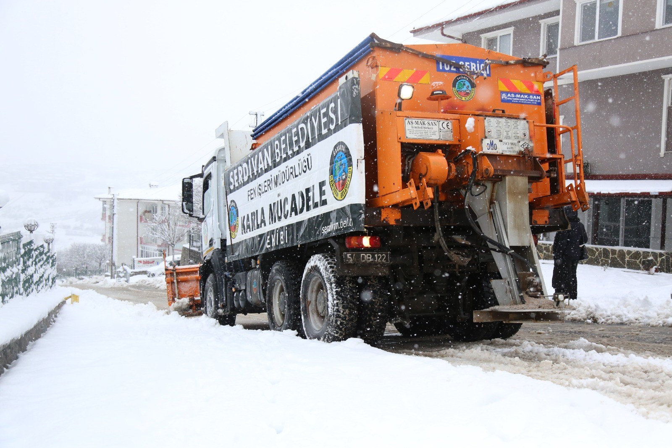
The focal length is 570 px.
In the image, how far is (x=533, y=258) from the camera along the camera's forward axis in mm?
5820

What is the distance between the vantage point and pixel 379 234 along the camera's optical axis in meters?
6.24

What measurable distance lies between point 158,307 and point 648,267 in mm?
14315

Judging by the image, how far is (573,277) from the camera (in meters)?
9.99

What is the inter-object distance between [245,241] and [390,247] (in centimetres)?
393

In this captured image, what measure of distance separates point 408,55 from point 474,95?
92 cm

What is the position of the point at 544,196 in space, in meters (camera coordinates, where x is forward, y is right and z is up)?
(6.66, 2.43, 0.32)

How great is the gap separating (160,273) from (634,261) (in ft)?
114

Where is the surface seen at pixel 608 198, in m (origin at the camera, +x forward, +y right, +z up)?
(19.23, 9.22, 0.84)

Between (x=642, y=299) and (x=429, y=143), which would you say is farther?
(x=642, y=299)

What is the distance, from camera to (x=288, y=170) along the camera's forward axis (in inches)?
302

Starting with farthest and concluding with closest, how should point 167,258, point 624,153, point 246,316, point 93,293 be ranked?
1. point 167,258
2. point 93,293
3. point 624,153
4. point 246,316

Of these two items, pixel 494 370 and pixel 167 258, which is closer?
pixel 494 370

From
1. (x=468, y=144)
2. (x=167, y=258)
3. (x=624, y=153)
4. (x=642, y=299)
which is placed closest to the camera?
(x=468, y=144)

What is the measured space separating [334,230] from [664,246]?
15.0 meters

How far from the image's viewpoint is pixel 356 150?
576cm

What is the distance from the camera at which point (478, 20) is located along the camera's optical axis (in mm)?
21875

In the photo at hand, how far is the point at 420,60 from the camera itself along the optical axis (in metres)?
6.29

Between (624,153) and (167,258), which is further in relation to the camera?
(167,258)

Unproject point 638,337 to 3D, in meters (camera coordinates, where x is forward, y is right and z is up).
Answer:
(7.28, 3.87, -1.45)

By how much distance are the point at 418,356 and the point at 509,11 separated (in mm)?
18546

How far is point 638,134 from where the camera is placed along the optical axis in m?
18.1

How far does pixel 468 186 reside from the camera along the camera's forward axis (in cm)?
562
